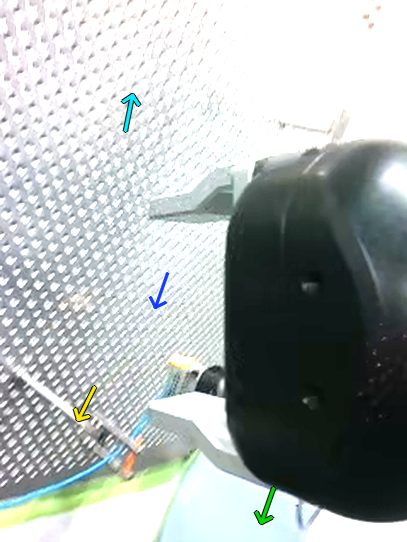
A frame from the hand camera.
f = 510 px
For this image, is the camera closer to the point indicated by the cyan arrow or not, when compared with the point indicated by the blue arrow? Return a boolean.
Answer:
True
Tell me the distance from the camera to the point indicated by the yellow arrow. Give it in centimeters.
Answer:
47.4
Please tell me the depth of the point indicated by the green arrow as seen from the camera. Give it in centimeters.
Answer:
112.4
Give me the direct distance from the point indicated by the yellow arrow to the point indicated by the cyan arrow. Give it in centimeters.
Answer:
31.5
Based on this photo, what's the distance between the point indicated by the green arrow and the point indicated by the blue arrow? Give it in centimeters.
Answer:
70.4
